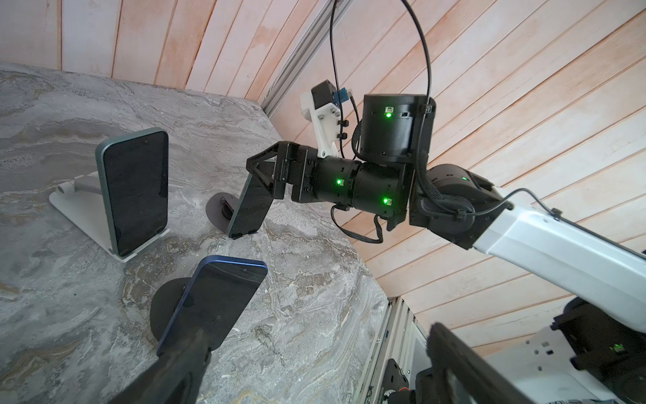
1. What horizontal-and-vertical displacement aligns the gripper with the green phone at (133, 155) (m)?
left: 0.178, up: 0.032
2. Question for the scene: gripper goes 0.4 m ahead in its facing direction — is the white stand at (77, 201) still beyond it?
No.
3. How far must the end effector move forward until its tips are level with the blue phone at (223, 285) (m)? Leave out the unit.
0.113
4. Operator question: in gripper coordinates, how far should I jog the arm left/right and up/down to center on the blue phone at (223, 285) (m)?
left: 0.093, down: 0.081
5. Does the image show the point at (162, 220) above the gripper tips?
Yes.
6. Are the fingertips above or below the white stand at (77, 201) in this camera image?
Below.
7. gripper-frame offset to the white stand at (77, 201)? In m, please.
left: 0.295, down: 0.030, forward: 0.198
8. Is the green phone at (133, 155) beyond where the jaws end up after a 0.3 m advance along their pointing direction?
No.
